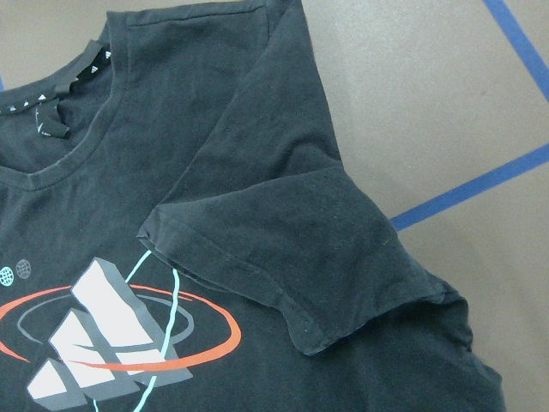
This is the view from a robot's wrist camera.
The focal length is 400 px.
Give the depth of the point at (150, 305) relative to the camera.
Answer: approximately 31.6 cm
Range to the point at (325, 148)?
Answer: approximately 27.6 cm
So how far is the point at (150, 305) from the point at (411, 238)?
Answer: approximately 20.6 cm
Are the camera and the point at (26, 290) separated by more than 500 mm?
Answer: no
